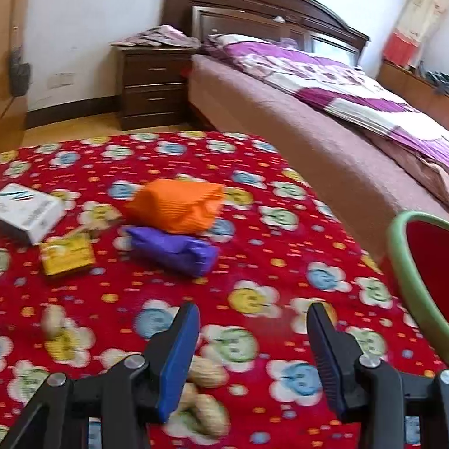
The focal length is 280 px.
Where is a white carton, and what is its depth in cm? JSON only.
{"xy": [22, 212], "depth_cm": 18.9}
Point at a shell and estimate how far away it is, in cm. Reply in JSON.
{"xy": [203, 400], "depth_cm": 14.3}
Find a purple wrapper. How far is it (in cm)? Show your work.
Location: (174, 250)
Endpoints: (162, 266), (172, 234)
Size in the image = √((172 - 162)² + (266 - 234)²) = 34 px
Physical size ≈ 2.6 cm
Distance from the camera = focal length × physical size / size in the image = 280 × 2.6 / 34 = 21.4 cm
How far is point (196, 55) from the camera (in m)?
1.375
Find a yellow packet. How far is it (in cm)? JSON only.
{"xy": [67, 254], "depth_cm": 18.1}
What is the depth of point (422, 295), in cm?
23.0
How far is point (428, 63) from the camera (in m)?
2.375
